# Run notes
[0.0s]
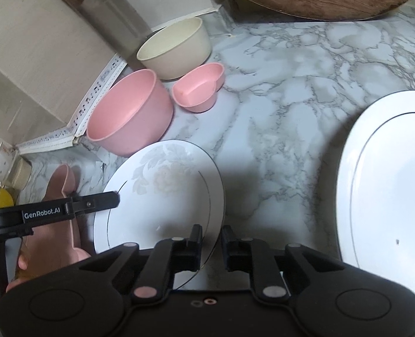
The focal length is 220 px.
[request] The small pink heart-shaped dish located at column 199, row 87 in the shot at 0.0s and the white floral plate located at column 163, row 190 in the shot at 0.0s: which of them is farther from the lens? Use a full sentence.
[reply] Of the small pink heart-shaped dish located at column 199, row 87 in the shot at 0.0s and the white floral plate located at column 163, row 190 in the shot at 0.0s, the more remote from the camera is the small pink heart-shaped dish.
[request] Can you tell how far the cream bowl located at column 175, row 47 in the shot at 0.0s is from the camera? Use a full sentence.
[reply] The cream bowl located at column 175, row 47 in the shot at 0.0s sits 25.5 cm from the camera.
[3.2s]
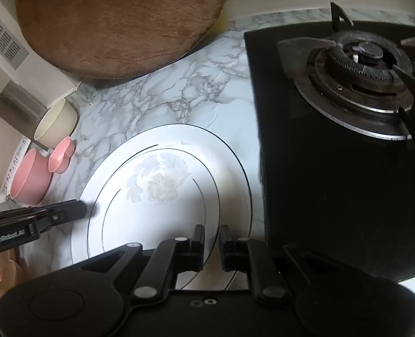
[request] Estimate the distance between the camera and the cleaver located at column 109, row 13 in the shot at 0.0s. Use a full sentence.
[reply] From where the picture was taken, the cleaver located at column 109, row 13 in the shot at 0.0s is about 25.7 cm away.
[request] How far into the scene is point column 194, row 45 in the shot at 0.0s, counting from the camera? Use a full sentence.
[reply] The camera sees point column 194, row 45 in the shot at 0.0s at a depth of 26.8 cm.
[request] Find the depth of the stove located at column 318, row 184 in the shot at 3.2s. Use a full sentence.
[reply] The image puts the stove located at column 318, row 184 in the shot at 3.2s at a depth of 17.5 cm.
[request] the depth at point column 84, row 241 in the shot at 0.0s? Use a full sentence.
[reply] Point column 84, row 241 in the shot at 0.0s lies at roughly 24.3 cm from the camera.
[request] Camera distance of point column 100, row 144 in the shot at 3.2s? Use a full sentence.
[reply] Point column 100, row 144 in the shot at 3.2s has a depth from the camera of 33.9 cm.
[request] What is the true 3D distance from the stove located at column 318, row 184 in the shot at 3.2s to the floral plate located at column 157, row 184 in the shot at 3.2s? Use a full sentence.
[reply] The Euclidean distance from the stove located at column 318, row 184 in the shot at 3.2s to the floral plate located at column 157, row 184 in the shot at 3.2s measures 16.0 cm.
